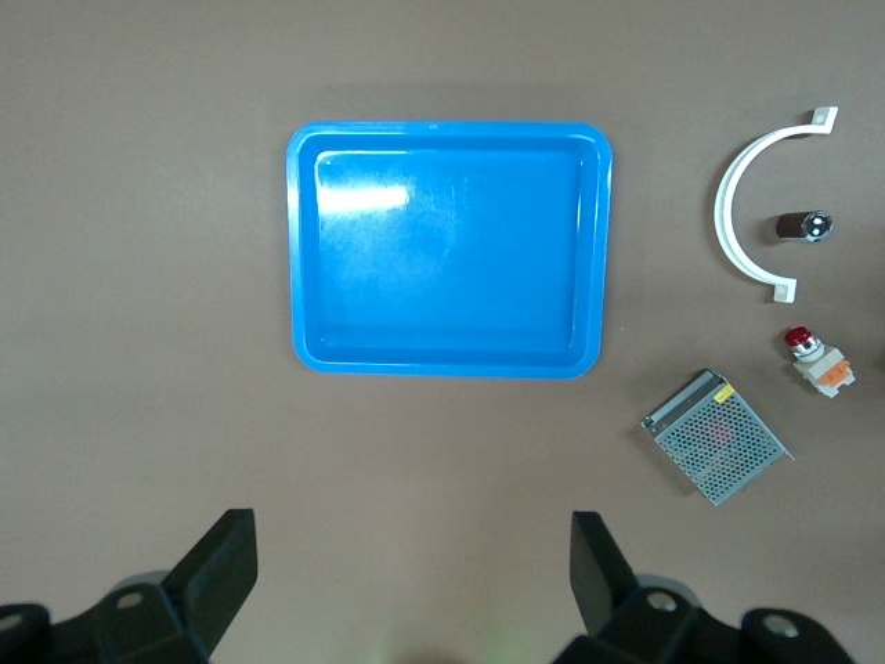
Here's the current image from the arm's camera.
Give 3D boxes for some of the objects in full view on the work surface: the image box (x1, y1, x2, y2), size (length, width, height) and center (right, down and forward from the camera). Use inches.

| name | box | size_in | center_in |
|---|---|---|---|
| black cylinder | [776, 210, 832, 242] | [1.4, 1.1, 1.9] | [14.5, -4.3, 21.5] |
| white curved handle | [714, 107, 838, 303] | [7.7, 3.9, 0.9] | [13.2, -5.3, 21.9] |
| metal power supply | [642, 369, 791, 505] | [4.9, 3.9, 1.5] | [11.9, 4.5, 23.5] |
| blue plastic tray | [286, 122, 611, 379] | [13.1, 10.3, 1.0] | [0.2, -3.3, 22.9] |

